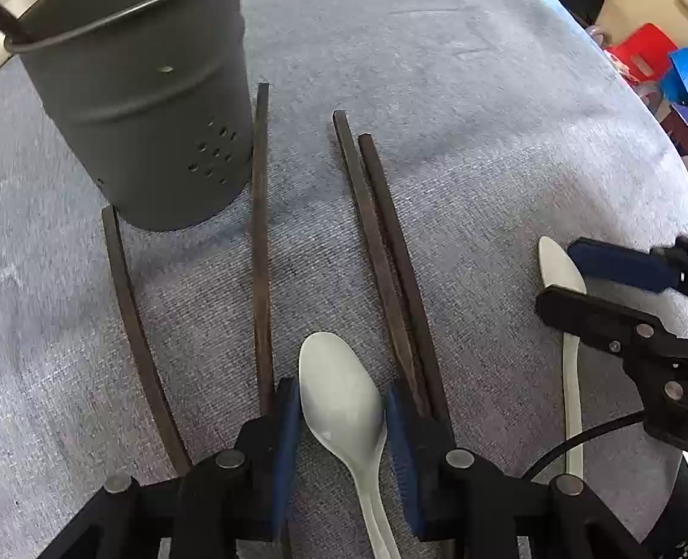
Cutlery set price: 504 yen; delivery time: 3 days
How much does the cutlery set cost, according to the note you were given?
504 yen

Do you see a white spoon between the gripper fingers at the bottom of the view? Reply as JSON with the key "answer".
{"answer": "yes"}

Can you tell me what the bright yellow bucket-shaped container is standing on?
The container is dark grey, not yellow; it stands on the grey cloth.

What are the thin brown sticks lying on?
A grey cloth

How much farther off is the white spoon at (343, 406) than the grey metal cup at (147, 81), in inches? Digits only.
1.2

